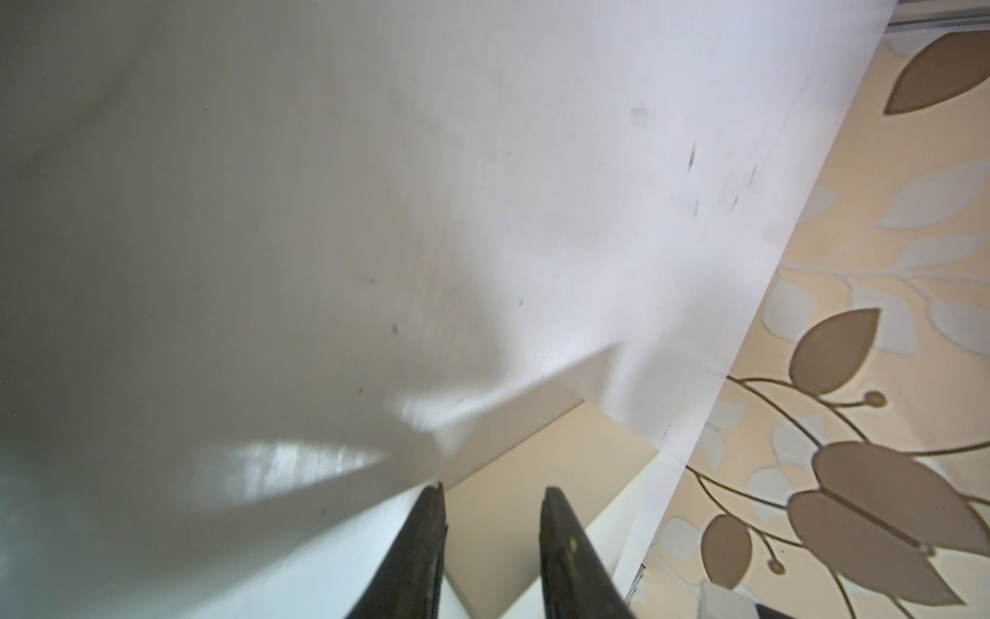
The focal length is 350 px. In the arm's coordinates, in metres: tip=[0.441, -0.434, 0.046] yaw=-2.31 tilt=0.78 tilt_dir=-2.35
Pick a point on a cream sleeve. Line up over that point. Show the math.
Cream sleeve: pixel (509, 524)
Where the gripper would land: (453, 462)
Offset right in the picture ≈ 0.005 m
Offset up in the picture ≈ -0.014 m
Picture right, in the arm's axes = (cos(yaw), sin(yaw)) = (cos(-2.31), sin(-2.31)) = (-0.674, -0.739)
Picture up, in the arm's axes = (-sin(yaw), cos(yaw)) = (0.739, -0.674)
Move = offset right × picture right + offset up × picture up = 0.005 × (-0.674, -0.739) + (-0.014) × (0.739, -0.674) = (-0.014, 0.006) m
Target = tip + move = (0.441, -0.434) + (-0.014, 0.006) = (0.427, -0.428) m
Length of the move = √((-0.014)² + 0.006²) = 0.015 m
Lined up to begin with (within 0.02 m)? 0.015 < 0.02, so yes
